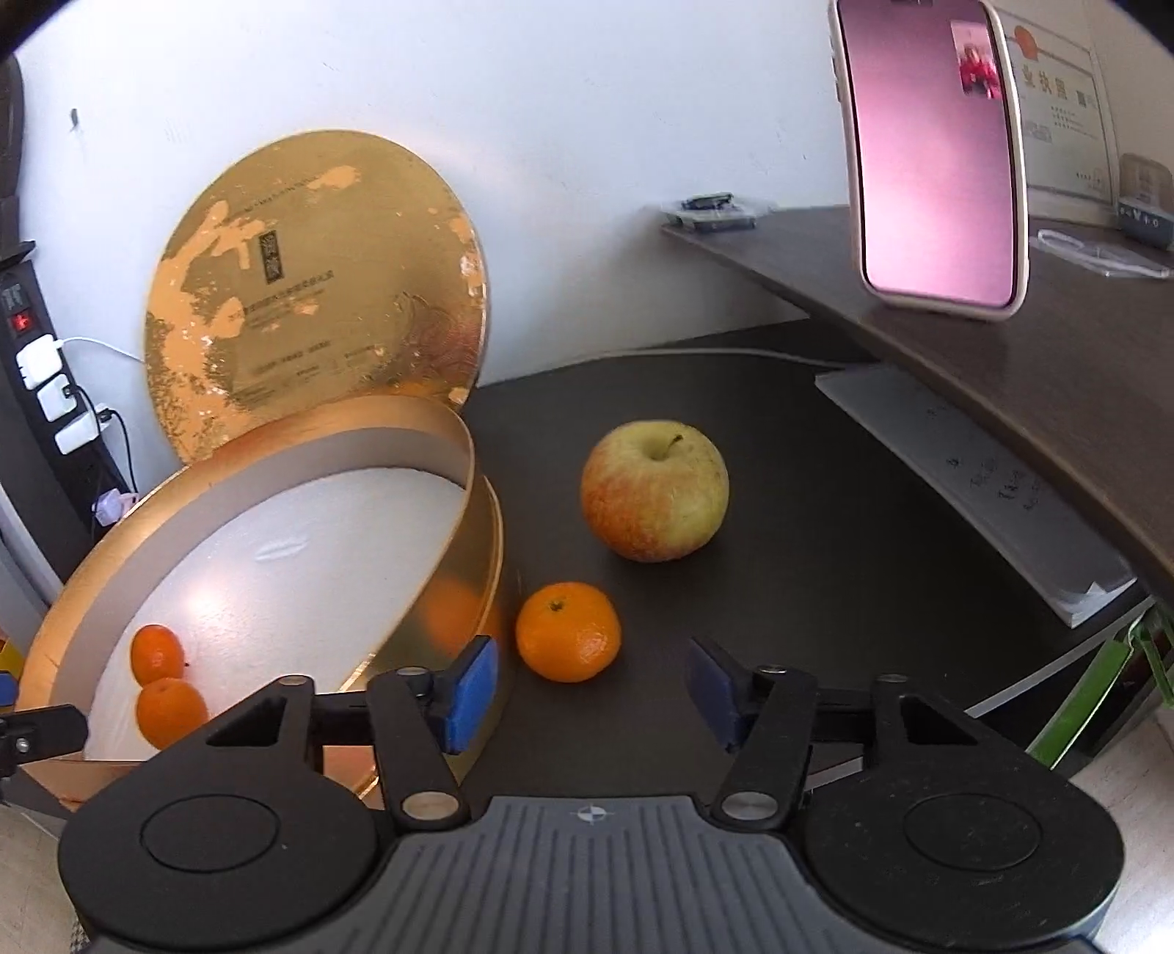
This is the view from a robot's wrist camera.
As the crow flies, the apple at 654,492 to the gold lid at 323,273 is 13 in.
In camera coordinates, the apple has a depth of 10 in.
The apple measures 3 in across.
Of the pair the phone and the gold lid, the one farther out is the gold lid.
